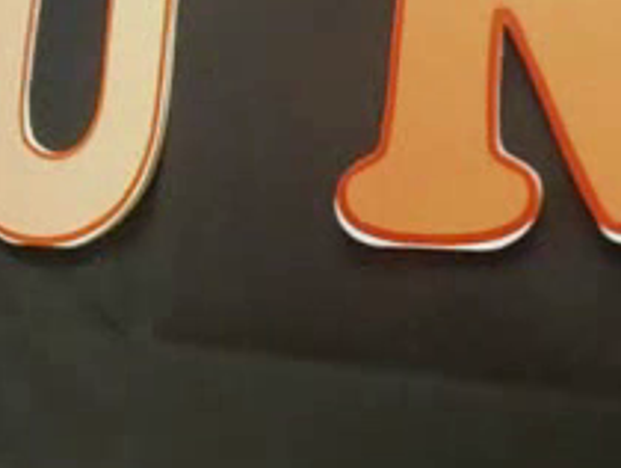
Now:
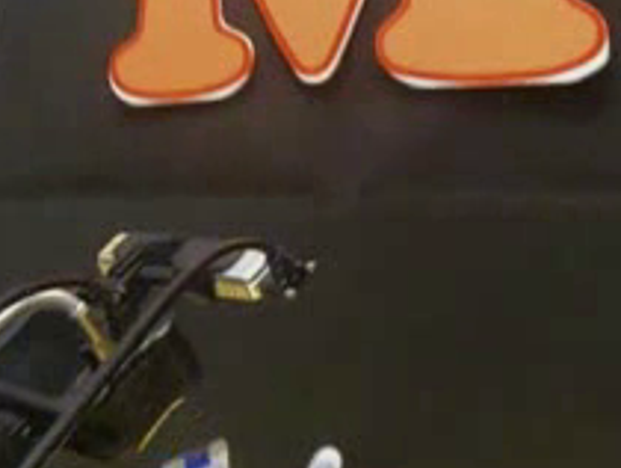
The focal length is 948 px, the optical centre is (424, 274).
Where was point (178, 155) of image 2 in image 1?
[422, 318]
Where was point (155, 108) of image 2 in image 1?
[396, 252]
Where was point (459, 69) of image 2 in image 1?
out of view
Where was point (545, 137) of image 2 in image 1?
out of view
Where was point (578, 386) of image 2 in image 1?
out of view
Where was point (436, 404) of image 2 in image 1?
out of view
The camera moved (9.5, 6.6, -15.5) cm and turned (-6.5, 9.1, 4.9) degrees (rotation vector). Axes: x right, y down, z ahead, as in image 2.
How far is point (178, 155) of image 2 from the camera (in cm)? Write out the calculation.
In image 1: (422, 318)
Lens distortion: too large to triangulate
Depth ≈ 65.5 cm
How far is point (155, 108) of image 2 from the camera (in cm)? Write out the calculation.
In image 1: (396, 252)
Lens distortion: too large to triangulate
Depth ≈ 65.4 cm
